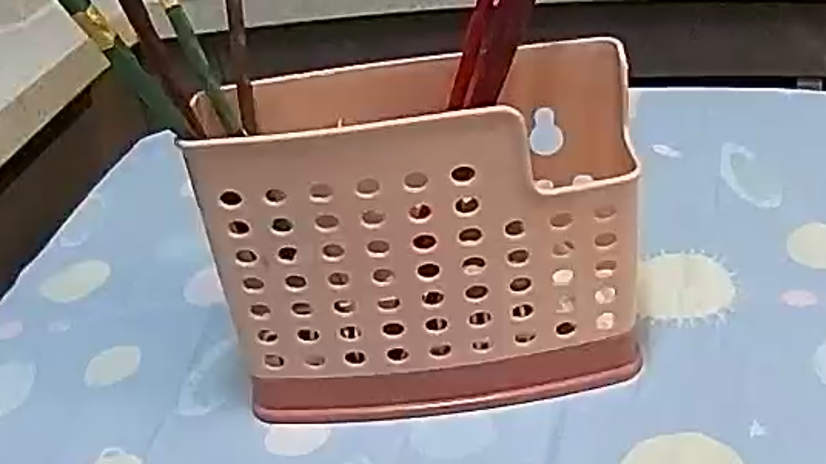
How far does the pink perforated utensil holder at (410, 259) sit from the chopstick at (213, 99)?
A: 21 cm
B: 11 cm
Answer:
B
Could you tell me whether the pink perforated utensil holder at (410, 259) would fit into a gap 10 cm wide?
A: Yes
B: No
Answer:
B
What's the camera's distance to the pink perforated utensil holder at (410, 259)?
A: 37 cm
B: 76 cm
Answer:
A
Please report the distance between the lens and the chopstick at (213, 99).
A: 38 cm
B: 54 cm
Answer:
A
